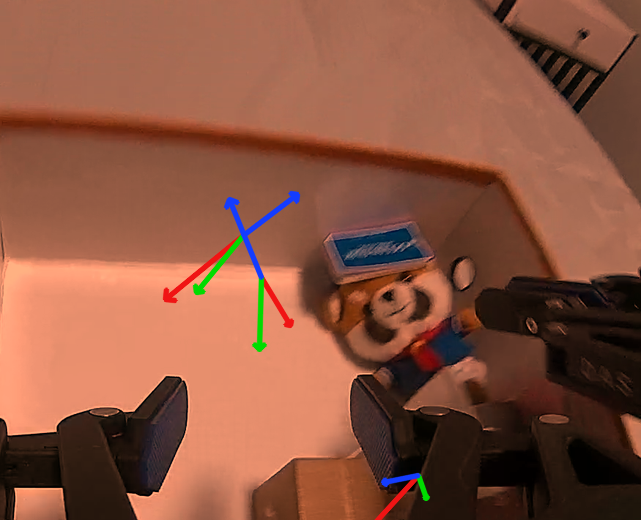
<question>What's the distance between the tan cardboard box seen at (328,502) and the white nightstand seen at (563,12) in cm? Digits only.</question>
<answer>127.5</answer>
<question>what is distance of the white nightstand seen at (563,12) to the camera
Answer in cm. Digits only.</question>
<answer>111.8</answer>
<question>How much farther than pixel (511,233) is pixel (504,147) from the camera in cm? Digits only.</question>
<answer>32.0</answer>
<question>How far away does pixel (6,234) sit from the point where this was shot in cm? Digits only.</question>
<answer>26.2</answer>
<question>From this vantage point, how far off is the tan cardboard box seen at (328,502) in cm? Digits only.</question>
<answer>21.7</answer>
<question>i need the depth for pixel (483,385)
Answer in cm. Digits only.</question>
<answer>30.7</answer>
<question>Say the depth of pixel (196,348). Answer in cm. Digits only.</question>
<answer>30.6</answer>
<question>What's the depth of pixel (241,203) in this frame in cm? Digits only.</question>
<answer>29.3</answer>
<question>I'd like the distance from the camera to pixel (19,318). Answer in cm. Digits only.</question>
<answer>26.8</answer>
